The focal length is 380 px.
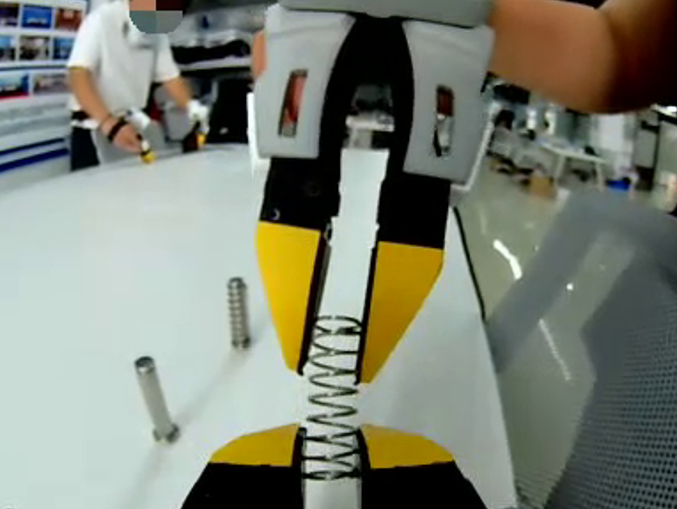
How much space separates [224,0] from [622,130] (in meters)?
4.985

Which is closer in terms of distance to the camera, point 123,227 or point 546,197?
point 123,227

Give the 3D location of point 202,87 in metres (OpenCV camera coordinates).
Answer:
(-1.069, -1.332, 2.645)

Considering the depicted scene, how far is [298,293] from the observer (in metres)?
0.112

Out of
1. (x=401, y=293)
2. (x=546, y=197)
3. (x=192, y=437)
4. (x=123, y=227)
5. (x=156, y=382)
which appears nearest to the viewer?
(x=401, y=293)

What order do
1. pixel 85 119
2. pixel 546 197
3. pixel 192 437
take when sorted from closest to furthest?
pixel 192 437, pixel 85 119, pixel 546 197

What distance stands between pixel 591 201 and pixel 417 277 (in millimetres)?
248

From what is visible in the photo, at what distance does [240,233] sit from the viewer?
529mm

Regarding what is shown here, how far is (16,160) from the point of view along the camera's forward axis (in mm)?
1593

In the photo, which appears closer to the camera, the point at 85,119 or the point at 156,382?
the point at 156,382

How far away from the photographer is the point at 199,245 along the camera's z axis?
1.556ft

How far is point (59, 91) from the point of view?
70.09 inches

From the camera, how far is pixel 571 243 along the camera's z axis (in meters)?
0.274

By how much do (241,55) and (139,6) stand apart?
41.16 inches

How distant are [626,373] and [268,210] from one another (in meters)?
0.230

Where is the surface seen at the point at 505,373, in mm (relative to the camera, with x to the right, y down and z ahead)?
(146, 102, 291)

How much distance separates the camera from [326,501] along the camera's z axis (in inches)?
6.46

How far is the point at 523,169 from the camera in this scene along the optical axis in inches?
193.57

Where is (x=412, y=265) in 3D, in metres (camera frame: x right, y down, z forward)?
(0.022, 0.003, 0.109)

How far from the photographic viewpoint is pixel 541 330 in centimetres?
27.6

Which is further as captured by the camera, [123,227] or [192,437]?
[123,227]

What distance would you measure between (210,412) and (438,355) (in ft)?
0.591

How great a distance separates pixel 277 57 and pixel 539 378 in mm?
279
